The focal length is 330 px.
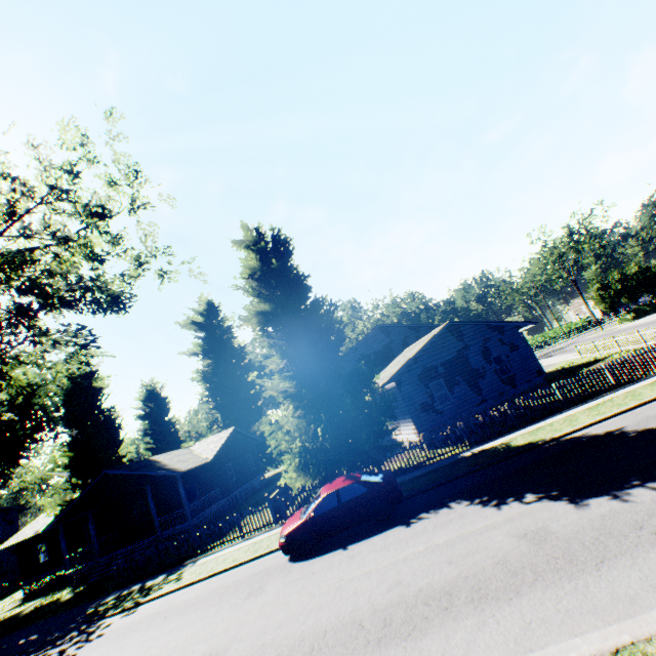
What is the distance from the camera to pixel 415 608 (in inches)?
258

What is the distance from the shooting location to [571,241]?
199 feet

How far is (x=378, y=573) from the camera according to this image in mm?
8383

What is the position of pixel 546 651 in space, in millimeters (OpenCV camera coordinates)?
(3075, 4545, 4609)

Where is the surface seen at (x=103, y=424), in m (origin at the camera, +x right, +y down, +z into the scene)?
(-22.66, 9.75, 33.03)

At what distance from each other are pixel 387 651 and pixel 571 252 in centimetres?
7974

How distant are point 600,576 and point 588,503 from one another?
102 inches

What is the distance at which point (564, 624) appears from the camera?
4.89 metres

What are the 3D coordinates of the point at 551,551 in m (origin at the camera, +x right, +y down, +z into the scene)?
(4.45, 4.45, 6.52)

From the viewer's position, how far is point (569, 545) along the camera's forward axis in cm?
649

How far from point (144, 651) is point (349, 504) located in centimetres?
717

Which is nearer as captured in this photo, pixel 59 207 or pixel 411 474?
pixel 59 207

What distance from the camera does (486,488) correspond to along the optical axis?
10773 mm

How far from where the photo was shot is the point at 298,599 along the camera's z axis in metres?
8.78

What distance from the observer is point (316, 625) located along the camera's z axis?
7.33m

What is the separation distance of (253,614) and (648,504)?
9833 mm

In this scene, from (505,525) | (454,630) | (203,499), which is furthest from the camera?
(203,499)

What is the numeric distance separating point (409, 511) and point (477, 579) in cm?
507

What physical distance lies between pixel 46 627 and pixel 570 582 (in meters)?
22.8

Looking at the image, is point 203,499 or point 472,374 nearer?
point 472,374

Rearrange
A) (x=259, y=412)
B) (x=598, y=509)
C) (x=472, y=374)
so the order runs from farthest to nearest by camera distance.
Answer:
(x=259, y=412) > (x=472, y=374) > (x=598, y=509)

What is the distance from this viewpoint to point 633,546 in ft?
19.0

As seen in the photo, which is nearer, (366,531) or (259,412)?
(366,531)
